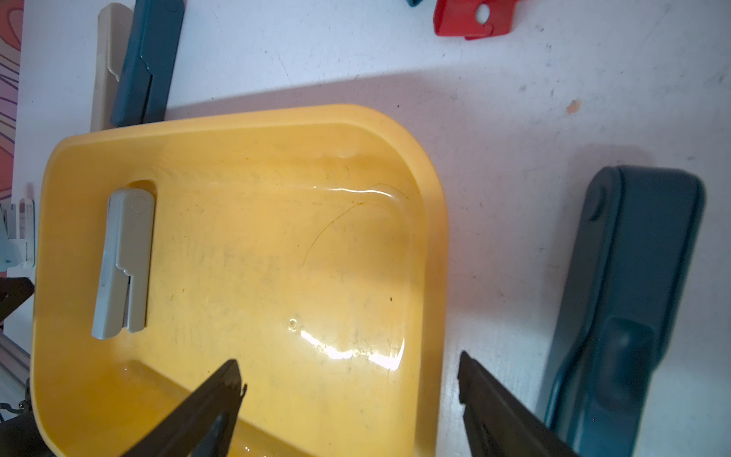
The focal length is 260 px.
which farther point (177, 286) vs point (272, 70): Point (177, 286).
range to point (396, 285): 171 millimeters.
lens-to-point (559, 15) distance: 139 millimeters.
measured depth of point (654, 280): 100 millimeters.
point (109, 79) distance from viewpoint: 274 millimeters.
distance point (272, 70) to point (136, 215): 194 millimeters.
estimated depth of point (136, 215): 258 millimeters.
